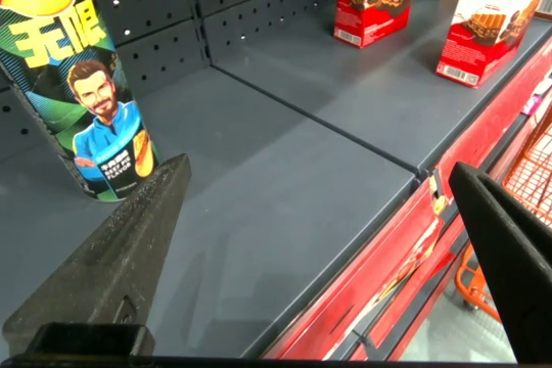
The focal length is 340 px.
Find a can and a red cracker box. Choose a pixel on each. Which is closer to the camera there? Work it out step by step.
Can: at (44, 36), depth ≈ 19.1 cm
Red cracker box: at (490, 26), depth ≈ 34.7 cm
Comparison: 19.1 < 34.7
Closer: can
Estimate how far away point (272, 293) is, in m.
0.225
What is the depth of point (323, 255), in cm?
24.3
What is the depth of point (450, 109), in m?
0.350
